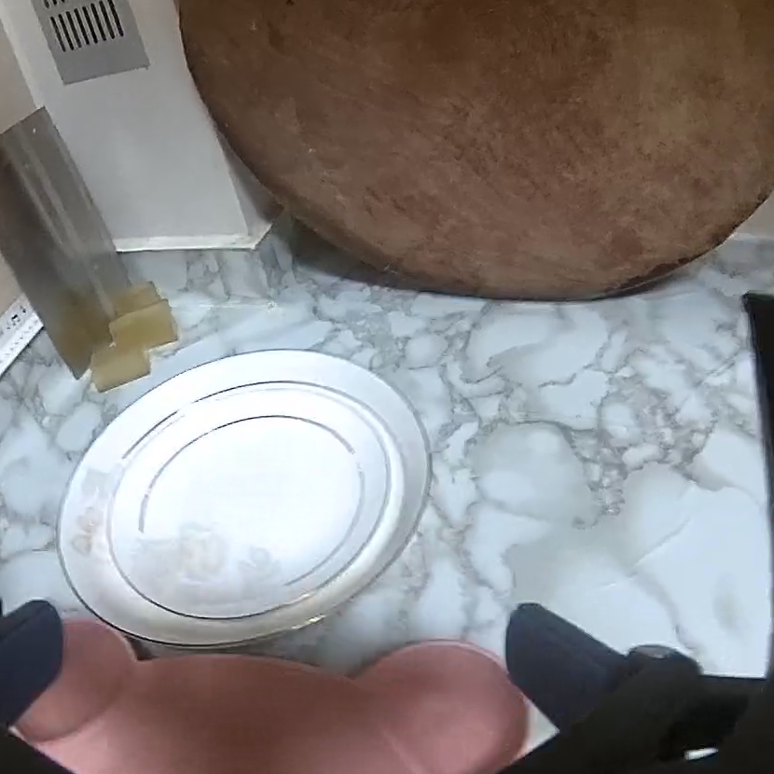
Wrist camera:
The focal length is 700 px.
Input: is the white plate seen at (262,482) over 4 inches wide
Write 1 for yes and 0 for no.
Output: 1
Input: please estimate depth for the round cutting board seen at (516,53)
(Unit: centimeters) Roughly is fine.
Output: 33 centimeters.
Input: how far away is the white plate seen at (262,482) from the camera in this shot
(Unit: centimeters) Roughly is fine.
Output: 38 centimeters.
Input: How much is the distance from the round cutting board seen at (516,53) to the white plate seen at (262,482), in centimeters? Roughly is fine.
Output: 28 centimeters.
